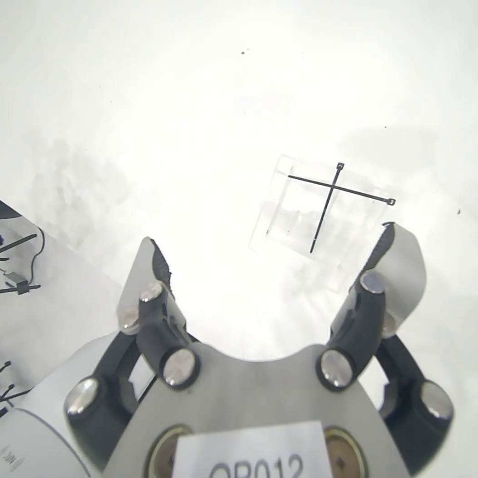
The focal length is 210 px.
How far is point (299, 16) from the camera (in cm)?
17.9
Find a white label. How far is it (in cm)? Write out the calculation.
Position in the image: (292, 450)
Opposite edges: (176, 449), (326, 449)
Apparent span = 326 - 176 = 150 px
Real span ~ 3.3 cm
Distance from the camera = focal length * real span / apparent span = 210 * 3.3 / 150 = 4.6 cm
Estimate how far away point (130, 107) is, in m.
0.26
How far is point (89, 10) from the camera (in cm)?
25.4
